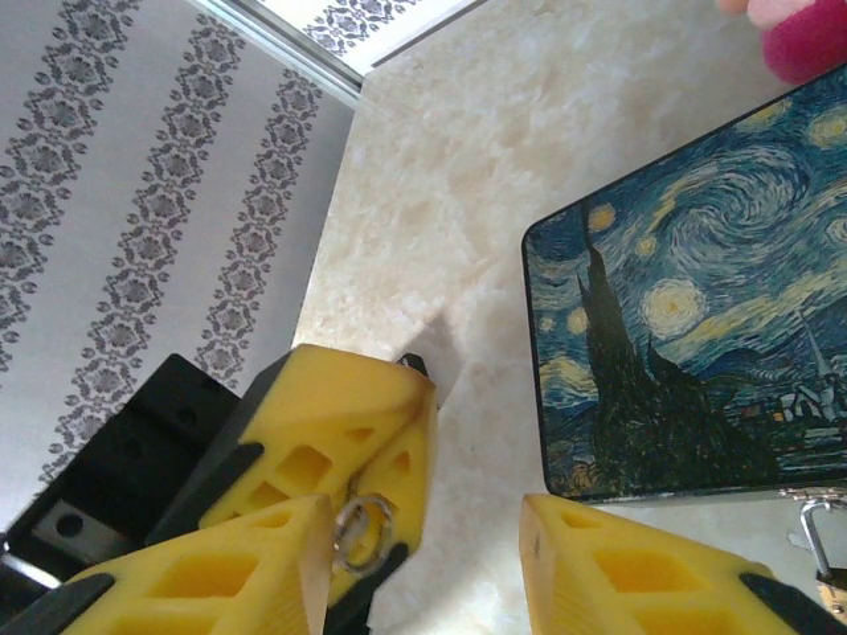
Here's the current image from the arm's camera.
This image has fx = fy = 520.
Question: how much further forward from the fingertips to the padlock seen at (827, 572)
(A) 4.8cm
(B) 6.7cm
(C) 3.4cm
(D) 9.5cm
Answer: D

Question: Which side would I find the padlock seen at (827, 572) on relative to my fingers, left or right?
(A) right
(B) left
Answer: A

